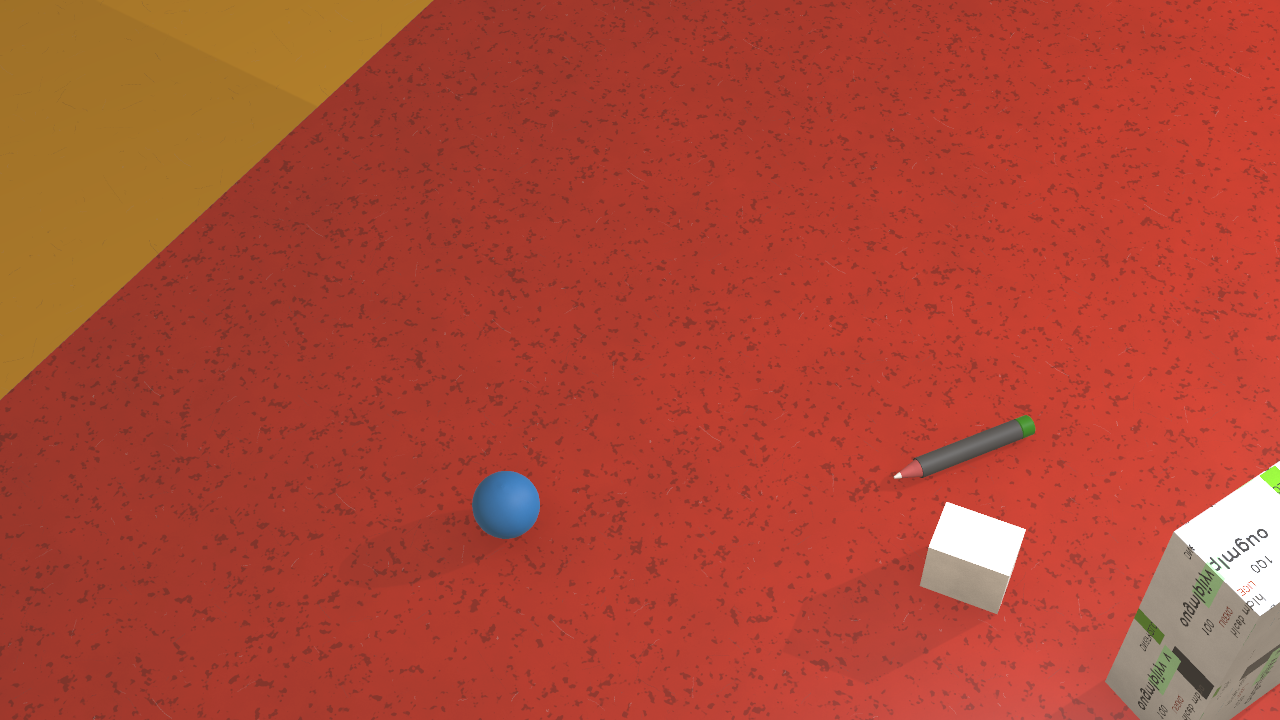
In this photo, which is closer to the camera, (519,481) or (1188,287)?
(519,481)

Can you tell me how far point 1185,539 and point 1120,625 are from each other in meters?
0.18

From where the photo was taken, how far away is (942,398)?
3.560 ft

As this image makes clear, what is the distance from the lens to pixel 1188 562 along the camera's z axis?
822mm

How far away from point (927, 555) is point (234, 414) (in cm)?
47.1

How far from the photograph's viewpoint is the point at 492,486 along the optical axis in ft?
3.29

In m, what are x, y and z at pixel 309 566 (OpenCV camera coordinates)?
(-0.209, 0.131, 1.018)

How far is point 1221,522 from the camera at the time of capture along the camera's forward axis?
822 mm

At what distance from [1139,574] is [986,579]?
0.11 m

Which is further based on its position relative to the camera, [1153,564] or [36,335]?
[36,335]

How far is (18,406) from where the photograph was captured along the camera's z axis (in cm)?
110.0

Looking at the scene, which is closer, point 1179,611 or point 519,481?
point 1179,611

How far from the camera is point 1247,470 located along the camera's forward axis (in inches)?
41.12

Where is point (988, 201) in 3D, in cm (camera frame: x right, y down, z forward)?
(25.8, -11.7, 119.3)

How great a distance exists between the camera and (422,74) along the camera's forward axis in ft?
4.24

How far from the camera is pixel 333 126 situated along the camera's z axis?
1258mm

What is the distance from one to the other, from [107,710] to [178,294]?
32.3cm
